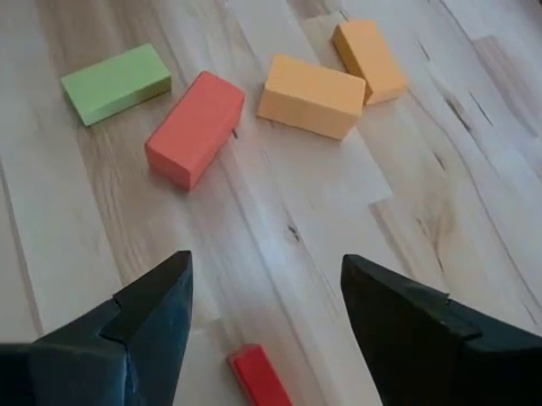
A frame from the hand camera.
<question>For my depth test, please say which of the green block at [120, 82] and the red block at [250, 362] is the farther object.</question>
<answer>the green block</answer>
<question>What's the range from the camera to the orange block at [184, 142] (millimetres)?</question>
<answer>198 mm</answer>
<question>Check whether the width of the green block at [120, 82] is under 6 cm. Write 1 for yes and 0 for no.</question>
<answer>1</answer>
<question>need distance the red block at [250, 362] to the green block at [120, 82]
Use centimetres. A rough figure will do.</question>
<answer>17 cm</answer>
